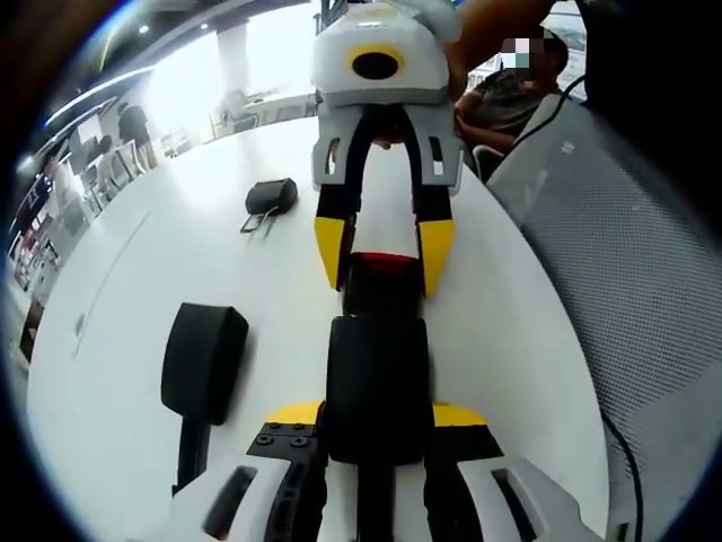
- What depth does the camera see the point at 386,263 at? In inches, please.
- 6.0 inches
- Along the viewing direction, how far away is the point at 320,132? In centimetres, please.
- 13.7 centimetres
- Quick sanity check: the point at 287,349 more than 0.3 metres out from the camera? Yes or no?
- No
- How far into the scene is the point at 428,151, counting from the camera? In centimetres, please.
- 13.1 centimetres
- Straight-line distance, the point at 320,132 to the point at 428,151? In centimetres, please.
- 7.5 centimetres
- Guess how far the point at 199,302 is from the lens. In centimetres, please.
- 16.4 centimetres
